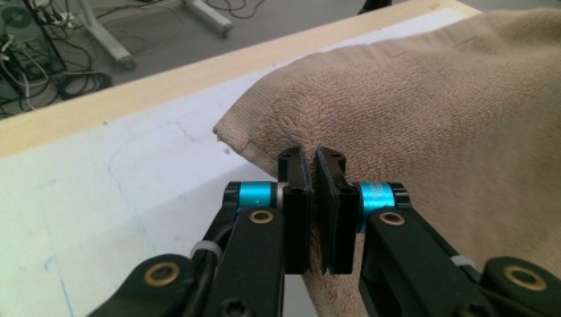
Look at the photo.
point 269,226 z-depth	6.9cm
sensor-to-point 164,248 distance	20.2cm
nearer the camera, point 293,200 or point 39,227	point 293,200
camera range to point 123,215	21.5cm
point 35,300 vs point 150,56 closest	point 35,300
